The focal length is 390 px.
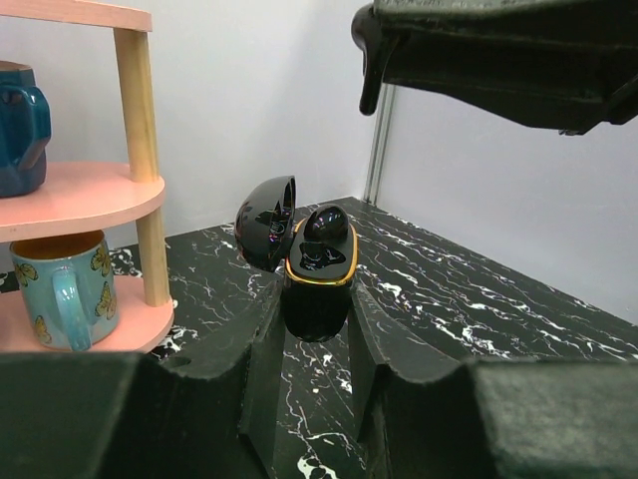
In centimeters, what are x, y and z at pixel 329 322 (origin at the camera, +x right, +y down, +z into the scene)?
(0.3, 2.6, 12.5)

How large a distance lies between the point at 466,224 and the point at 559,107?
2.567 ft

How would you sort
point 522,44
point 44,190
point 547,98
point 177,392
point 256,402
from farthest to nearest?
1. point 44,190
2. point 547,98
3. point 522,44
4. point 256,402
5. point 177,392

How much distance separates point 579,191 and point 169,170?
73.0cm

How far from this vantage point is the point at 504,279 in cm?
71.2

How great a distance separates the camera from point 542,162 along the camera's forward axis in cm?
72.2

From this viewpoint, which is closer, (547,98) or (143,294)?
(547,98)

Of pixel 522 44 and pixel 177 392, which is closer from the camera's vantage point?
pixel 177 392

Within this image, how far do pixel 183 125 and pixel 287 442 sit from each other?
21.05 inches

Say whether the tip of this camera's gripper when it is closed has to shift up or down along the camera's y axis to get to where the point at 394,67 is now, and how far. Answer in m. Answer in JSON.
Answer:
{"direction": "up", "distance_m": 0.073}

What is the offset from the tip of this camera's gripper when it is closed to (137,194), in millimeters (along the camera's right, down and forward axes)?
(-187, -70, 248)

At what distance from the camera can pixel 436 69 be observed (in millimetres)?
118

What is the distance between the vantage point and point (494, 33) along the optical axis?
3.96 inches

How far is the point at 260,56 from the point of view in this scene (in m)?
0.711

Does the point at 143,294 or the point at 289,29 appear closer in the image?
the point at 143,294

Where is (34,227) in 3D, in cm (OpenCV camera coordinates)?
(-24.0, -1.4, 32.2)

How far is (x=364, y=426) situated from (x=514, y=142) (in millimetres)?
798

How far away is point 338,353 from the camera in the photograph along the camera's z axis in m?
0.496

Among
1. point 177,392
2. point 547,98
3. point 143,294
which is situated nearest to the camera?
point 177,392

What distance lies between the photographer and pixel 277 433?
1.266 feet

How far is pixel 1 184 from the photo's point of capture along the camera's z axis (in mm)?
344

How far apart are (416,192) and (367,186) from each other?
5.95 inches

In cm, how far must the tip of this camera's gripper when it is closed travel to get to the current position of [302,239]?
3.4

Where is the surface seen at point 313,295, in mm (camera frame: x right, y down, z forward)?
(-2, 16, 118)

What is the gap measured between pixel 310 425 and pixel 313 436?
0.013m

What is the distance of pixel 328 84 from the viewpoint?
83.7cm

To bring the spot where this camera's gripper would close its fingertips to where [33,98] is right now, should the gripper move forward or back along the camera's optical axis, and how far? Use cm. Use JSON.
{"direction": "forward", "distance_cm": 15.7}
